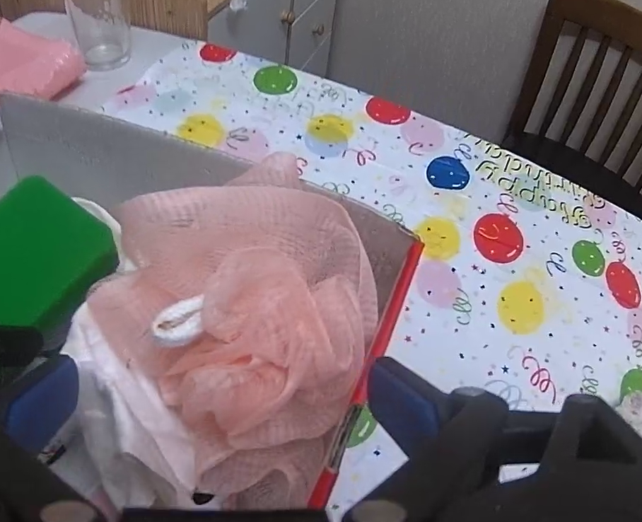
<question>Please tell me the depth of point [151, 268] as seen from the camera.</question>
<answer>20 centimeters</answer>
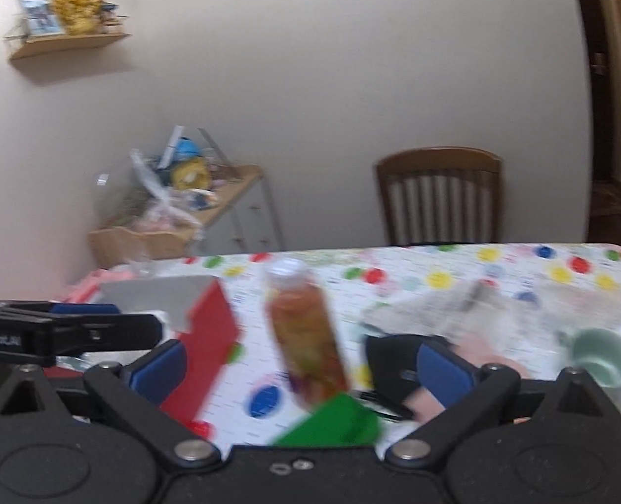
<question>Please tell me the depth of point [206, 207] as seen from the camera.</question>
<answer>110 centimeters</answer>
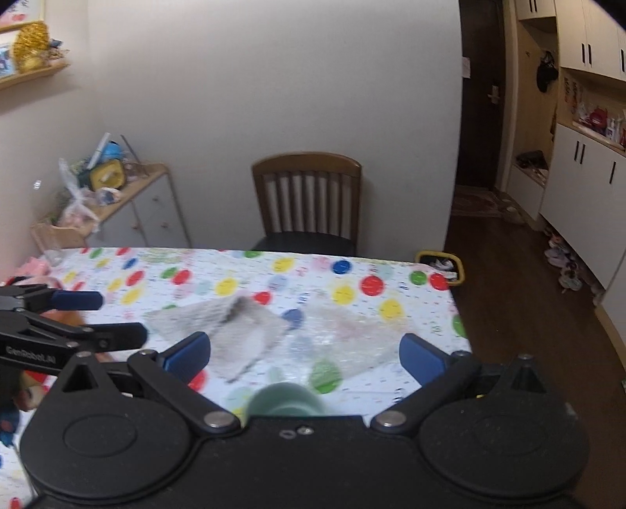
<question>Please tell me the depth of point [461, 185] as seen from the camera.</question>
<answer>255 centimeters</answer>
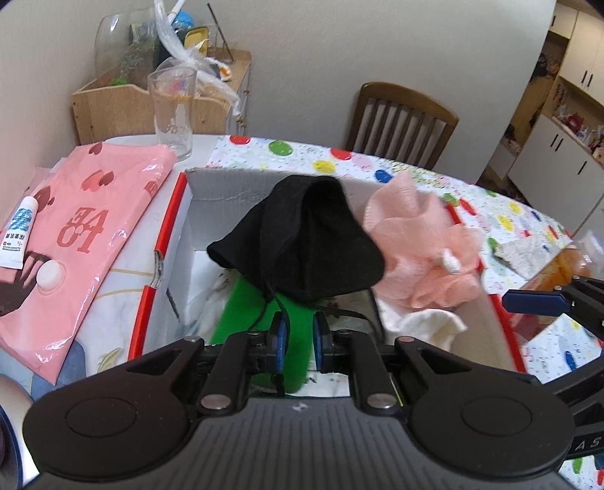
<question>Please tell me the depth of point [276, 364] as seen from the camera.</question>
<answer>10 centimeters</answer>
